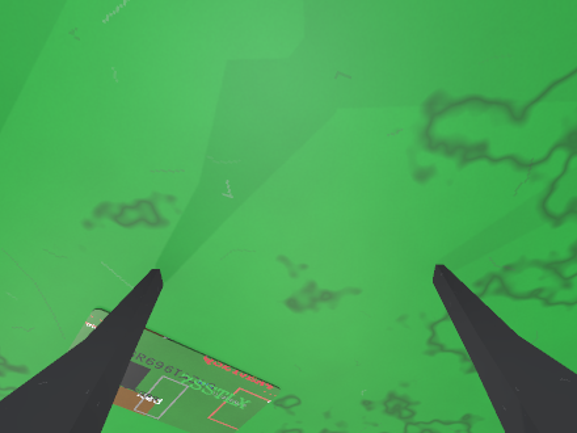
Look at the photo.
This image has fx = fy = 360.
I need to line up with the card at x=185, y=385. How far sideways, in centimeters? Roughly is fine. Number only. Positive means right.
-5
